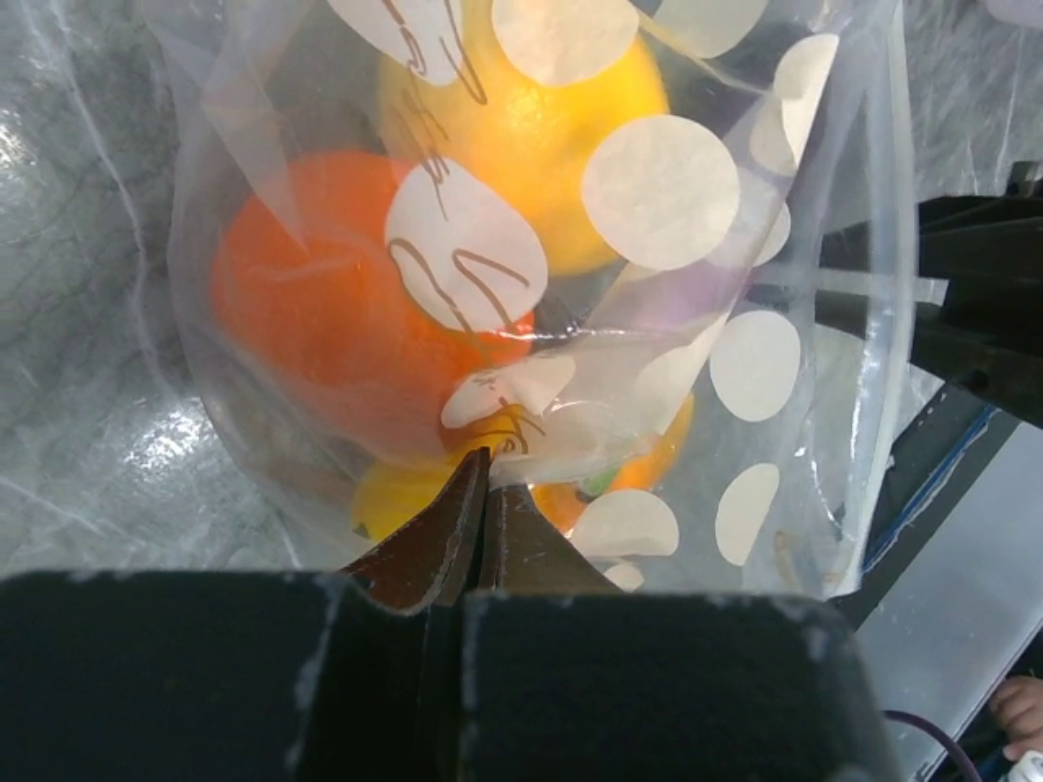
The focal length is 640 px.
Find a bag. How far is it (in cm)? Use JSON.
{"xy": [473, 224], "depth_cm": 15.2}
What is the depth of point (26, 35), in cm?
13.4
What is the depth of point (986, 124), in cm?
33.5
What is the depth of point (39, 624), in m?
0.032
